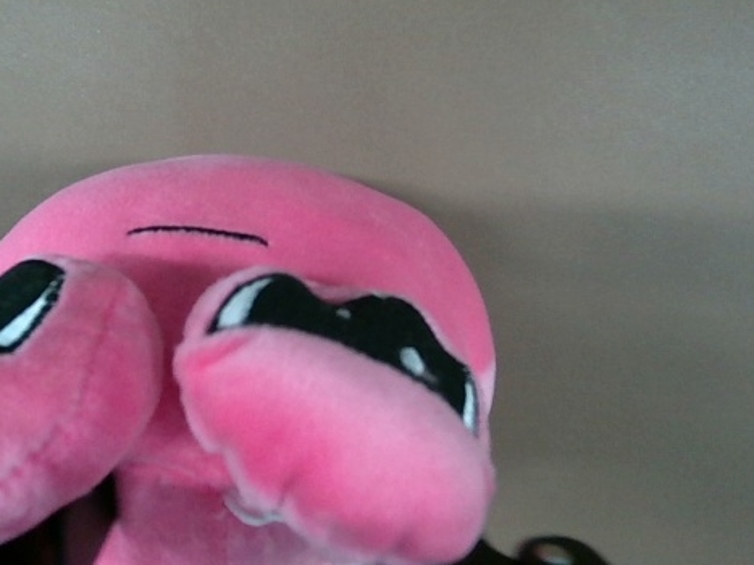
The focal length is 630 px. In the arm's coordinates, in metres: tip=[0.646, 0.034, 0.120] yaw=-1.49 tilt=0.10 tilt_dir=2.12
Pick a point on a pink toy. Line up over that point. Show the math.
Pink toy: pixel (251, 386)
Going straight down, the gripper lands at: (245, 470)
Offset right in the picture ≈ 0.010 m
Offset up in the picture ≈ 0.043 m
Picture right, in the arm's axes = (cos(yaw), sin(yaw)) = (cos(-1.49), sin(-1.49)) = (0.081, -0.997)
Picture up, in the arm's axes = (-sin(yaw), cos(yaw)) = (0.997, 0.081)
Move = offset right × picture right + offset up × picture up = 0.010 × (0.081, -0.997) + 0.043 × (0.997, 0.081) = (0.044, -0.006) m
Goal = tip + move = (0.646, 0.034) + (0.044, -0.006) = (0.690, 0.028) m
Distance to move = √(0.044² + (-0.006)²) = 0.044 m
Lined up before moving (within 0.02 m)? 0.044 ≥ 0.02, so no
